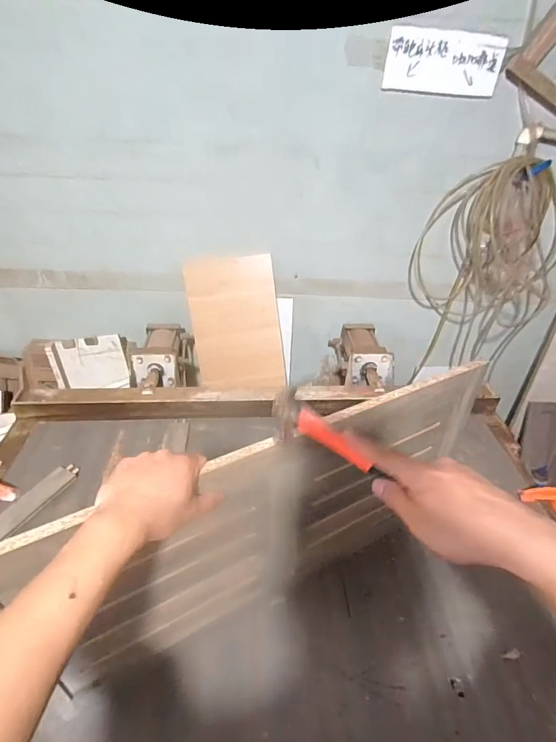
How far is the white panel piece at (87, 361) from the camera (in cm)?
145.1
